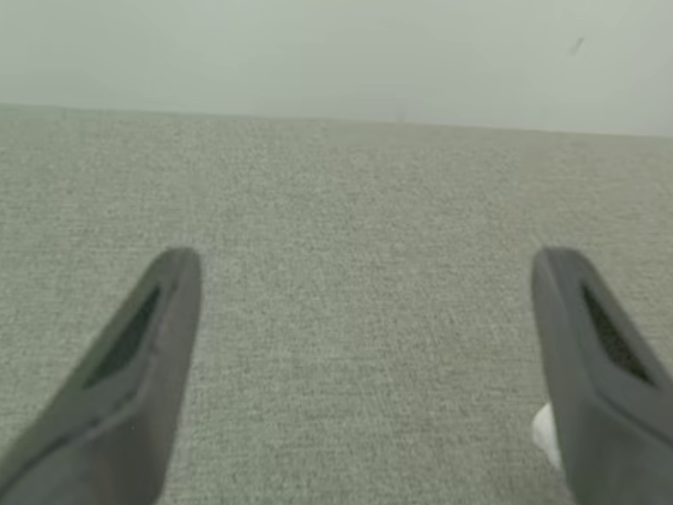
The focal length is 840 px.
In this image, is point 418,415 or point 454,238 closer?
point 418,415

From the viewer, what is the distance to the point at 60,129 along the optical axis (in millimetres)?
342

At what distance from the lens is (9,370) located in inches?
8.56

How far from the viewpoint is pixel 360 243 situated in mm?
285

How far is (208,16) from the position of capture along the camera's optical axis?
0.504 m

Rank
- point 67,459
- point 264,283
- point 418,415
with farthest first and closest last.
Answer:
point 264,283 > point 418,415 > point 67,459

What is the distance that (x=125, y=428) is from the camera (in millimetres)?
82

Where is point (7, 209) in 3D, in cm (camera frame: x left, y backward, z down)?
(11.1, -28.3, -1.5)

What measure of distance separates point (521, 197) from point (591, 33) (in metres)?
0.270

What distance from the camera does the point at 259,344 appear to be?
23.6cm

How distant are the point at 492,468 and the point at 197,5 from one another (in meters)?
0.376

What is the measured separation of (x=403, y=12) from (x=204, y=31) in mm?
125

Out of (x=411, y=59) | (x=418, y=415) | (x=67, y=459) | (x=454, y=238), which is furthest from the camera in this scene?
(x=411, y=59)

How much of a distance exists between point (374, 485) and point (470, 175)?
0.566 feet

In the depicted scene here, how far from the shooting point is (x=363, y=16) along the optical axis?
1.704 feet

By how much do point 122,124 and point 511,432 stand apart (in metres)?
0.218

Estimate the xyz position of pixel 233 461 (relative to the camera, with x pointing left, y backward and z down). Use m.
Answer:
(0.024, -0.201, 0.049)

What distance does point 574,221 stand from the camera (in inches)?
12.45

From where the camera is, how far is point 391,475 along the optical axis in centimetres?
20.3

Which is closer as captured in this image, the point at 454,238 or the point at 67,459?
the point at 67,459

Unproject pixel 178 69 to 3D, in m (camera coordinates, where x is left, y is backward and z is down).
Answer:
(0.100, -0.520, -0.115)
